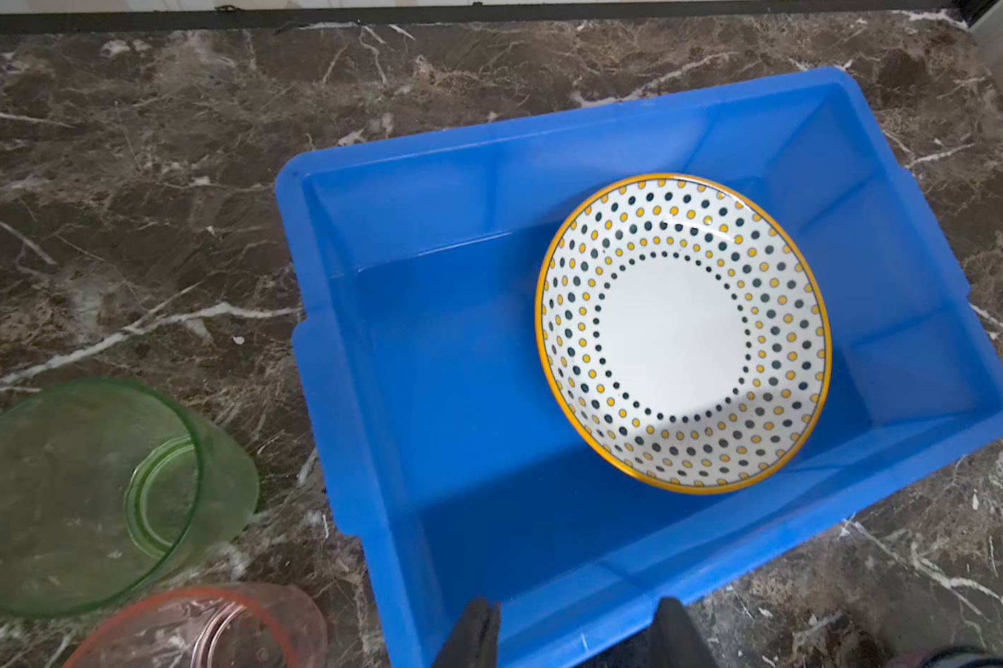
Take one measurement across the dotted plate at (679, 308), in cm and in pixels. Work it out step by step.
True span ≈ 20.2 cm
Edges: (631, 178), (735, 489)
Span in the image = sqrt((735 - 631)^2 + (489 - 178)^2) = 328 px
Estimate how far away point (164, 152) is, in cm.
31.0
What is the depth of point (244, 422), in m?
0.280
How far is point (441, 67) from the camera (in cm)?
37.2
